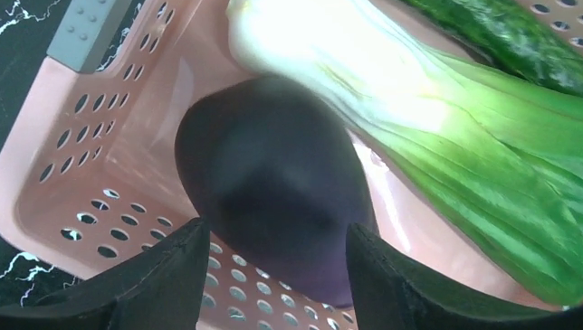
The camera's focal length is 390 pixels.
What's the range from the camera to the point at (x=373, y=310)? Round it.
0.10 metres
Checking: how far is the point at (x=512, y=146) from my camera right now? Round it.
0.17 metres
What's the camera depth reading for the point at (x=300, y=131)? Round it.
0.14 metres
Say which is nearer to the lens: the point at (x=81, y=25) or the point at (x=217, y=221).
The point at (x=81, y=25)
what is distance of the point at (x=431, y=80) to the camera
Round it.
0.17 metres
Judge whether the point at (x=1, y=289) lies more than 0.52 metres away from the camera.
No
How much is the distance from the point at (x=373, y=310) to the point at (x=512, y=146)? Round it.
0.11 metres
